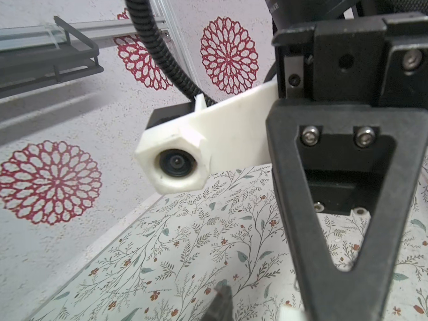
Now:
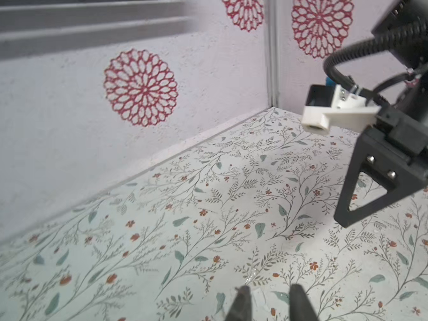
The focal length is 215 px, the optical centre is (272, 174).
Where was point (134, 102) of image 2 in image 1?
[45, 199]
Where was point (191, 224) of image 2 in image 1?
[142, 316]
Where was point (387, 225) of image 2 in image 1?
[346, 229]
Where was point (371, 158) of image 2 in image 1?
moved
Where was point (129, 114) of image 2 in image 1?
[43, 215]
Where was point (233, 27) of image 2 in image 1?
[147, 90]
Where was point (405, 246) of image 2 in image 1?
hidden
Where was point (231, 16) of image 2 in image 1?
[142, 80]
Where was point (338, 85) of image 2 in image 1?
moved
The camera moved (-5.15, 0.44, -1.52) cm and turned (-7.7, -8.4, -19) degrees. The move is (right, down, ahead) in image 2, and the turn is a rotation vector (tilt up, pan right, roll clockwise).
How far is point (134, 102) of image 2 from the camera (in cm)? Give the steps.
Match in image 1: (45, 199)
Lens distortion: small, but non-square pixels can throw off triangulation
Depth by eye ≈ 53.1 cm
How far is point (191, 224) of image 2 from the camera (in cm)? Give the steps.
Match in image 1: (142, 316)
Lens distortion: small, but non-square pixels can throw off triangulation
Depth by eye ≈ 41.9 cm
